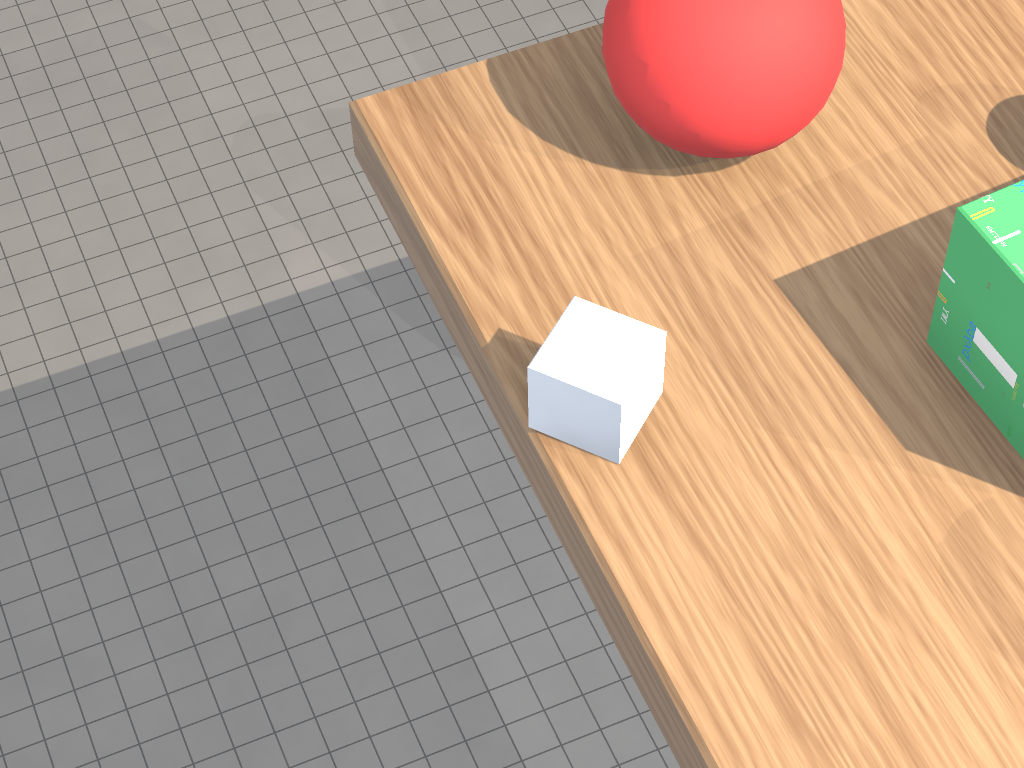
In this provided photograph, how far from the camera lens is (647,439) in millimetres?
619

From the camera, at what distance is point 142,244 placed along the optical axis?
1.87 metres

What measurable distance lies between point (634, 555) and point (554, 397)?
0.05m

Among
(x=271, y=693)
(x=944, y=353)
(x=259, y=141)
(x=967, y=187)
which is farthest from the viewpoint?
(x=259, y=141)

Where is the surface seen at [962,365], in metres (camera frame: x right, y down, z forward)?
(0.136, -0.006, 0.623)

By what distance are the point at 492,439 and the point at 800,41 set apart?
1.11 metres

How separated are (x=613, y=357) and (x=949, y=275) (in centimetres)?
10.3

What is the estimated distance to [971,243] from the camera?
590mm

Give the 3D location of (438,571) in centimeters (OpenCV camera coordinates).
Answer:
(-5.9, 15.1, 165.3)

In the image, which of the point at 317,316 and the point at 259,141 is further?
the point at 259,141

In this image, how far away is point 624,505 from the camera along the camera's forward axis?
23.80 inches

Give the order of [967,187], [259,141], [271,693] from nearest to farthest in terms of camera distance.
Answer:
[967,187] → [271,693] → [259,141]

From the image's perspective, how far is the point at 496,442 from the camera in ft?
5.67

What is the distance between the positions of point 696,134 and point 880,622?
17.0cm

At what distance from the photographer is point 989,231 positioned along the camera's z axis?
58.3cm

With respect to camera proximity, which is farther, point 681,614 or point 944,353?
point 944,353

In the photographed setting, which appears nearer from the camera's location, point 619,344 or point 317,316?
point 619,344

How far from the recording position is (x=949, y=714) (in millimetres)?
561

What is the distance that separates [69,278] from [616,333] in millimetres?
1318

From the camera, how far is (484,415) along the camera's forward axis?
1747mm

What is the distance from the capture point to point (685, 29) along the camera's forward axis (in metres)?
0.64

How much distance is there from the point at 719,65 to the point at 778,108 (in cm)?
2.5

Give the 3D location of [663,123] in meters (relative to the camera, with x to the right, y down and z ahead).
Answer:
(0.048, -0.083, 0.656)
